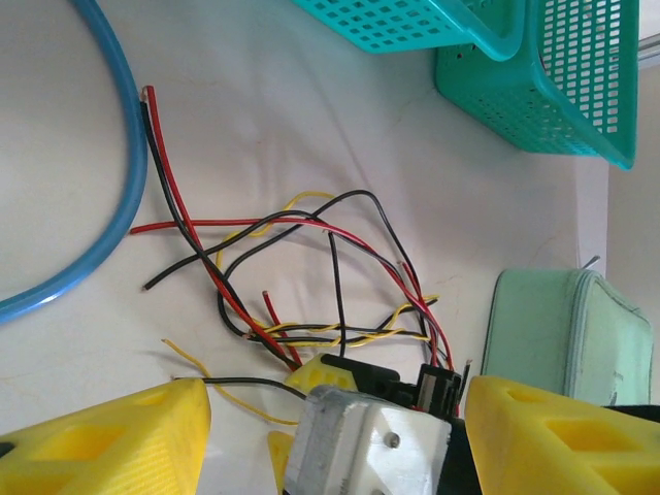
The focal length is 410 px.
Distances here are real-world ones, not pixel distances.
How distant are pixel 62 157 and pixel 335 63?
19.4 centimetres

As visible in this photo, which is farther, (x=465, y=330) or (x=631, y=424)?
(x=465, y=330)

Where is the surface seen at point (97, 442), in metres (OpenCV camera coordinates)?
(-0.043, 0.036, 0.074)

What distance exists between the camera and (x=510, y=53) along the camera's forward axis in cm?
25.3

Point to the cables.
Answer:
(338, 283)

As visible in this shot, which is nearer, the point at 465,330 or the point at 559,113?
the point at 559,113

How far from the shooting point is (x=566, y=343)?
367 millimetres

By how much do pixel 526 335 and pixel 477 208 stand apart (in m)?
0.135

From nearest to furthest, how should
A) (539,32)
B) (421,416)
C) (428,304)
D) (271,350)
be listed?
(421,416) < (271,350) < (428,304) < (539,32)

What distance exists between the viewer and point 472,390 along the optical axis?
3.55 inches

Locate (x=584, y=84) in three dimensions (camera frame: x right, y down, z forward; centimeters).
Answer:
(29.7, -19.1, 47.0)

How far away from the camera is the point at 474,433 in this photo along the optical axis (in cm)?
9.0

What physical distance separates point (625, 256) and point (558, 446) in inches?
32.97

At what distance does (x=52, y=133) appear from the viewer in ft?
0.605

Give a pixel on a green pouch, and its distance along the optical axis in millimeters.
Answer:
(561,330), 374 millimeters

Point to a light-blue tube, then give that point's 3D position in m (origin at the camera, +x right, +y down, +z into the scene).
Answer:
(136, 135), at (-0.098, -0.056, 0.204)

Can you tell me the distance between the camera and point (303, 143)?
278mm

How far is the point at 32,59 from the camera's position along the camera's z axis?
0.180m

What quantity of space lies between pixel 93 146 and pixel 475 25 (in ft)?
0.700

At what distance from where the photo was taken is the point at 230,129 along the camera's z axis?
0.242 meters
